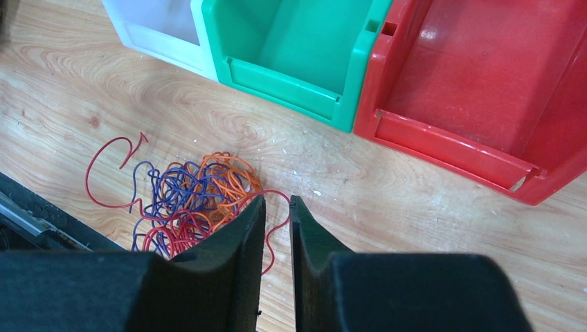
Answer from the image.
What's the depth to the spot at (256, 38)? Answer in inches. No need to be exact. It's 10 inches away.
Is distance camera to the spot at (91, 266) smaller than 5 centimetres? Yes.
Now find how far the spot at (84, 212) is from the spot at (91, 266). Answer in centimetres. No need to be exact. About 38 centimetres.
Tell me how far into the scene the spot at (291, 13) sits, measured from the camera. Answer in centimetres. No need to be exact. That's 26 centimetres.
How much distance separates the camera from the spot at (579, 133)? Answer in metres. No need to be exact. Maybe 0.15 metres.
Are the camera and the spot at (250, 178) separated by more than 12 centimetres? Yes.
